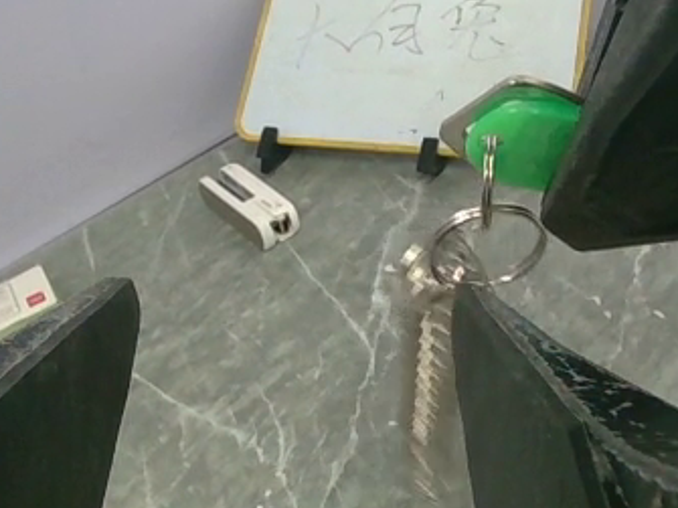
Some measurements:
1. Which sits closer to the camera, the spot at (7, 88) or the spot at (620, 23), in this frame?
the spot at (620, 23)
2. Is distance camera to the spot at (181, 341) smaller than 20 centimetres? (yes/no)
no
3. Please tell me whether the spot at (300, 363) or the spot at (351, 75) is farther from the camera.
the spot at (351, 75)
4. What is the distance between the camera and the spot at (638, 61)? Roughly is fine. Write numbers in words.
nine centimetres
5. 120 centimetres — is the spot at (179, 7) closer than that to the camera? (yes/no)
yes
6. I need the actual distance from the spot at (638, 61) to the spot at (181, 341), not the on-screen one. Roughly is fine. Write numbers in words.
fifty-one centimetres
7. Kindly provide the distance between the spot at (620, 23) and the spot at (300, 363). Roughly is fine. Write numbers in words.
forty-six centimetres
